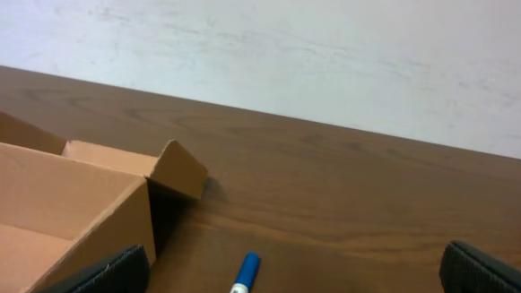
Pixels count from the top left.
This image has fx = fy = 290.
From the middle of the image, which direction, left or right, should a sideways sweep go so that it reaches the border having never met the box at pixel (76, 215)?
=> right
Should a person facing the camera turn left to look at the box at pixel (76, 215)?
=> no
